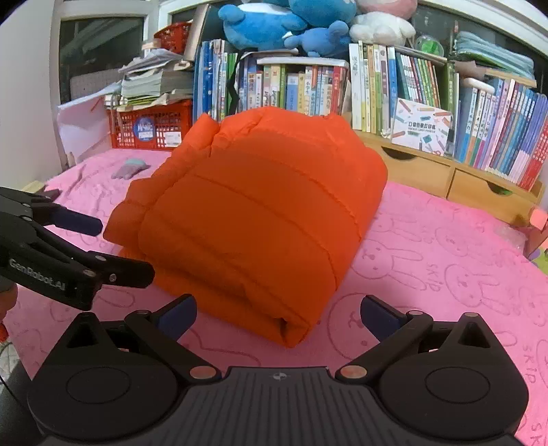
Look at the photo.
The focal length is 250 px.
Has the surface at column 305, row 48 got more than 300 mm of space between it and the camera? yes
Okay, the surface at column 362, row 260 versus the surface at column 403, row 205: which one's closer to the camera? surface at column 362, row 260
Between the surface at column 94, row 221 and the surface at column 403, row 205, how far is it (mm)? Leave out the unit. 447
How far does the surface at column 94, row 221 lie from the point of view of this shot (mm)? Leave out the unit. 198
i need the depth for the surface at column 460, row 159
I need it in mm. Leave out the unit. 410
